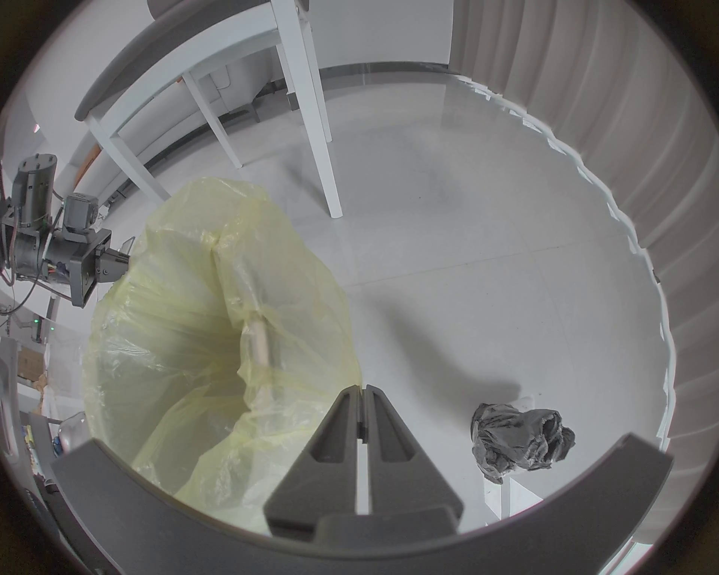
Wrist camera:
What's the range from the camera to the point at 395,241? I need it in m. It's roughly 0.305 m from the lens.
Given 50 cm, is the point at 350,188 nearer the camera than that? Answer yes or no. yes
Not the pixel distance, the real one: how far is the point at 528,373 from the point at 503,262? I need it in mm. Roughly 173 mm in a straight line.
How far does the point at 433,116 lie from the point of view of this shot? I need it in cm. 44.8 cm or so.
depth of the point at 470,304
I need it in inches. Estimated at 10.0 in.
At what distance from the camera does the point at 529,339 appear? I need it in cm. Around 22.2 cm.
